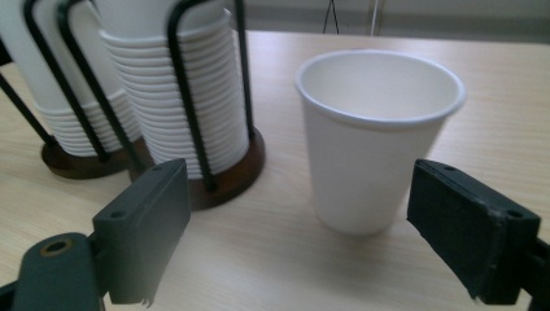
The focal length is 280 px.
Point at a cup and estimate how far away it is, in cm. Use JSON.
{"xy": [383, 96], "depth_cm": 16.5}
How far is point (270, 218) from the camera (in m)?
0.186
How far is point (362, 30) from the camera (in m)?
1.499
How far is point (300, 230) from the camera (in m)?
0.177
